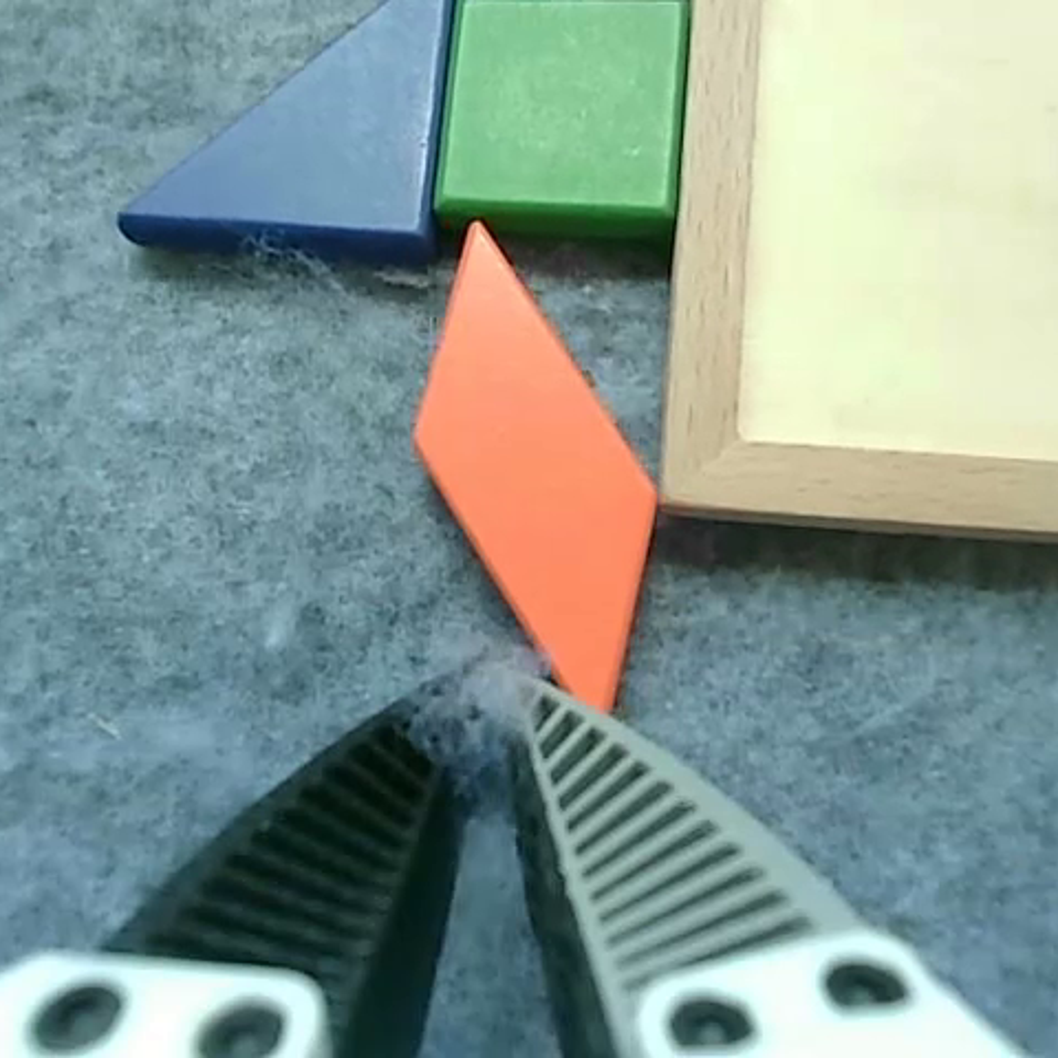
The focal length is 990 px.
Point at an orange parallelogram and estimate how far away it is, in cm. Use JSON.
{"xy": [541, 519], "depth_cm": 13.1}
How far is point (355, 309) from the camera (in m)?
0.148
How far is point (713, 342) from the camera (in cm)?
13.7
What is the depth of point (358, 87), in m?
0.148
